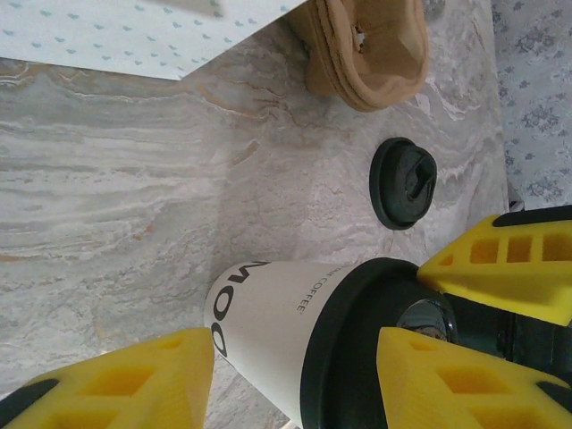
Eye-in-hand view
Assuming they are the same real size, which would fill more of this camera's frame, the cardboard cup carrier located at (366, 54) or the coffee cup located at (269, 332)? The coffee cup.
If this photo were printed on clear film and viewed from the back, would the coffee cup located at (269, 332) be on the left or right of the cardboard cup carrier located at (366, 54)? Right.
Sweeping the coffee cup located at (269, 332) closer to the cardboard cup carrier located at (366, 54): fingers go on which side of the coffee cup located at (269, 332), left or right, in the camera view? Left.
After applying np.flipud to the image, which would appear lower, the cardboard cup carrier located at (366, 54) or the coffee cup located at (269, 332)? The cardboard cup carrier.
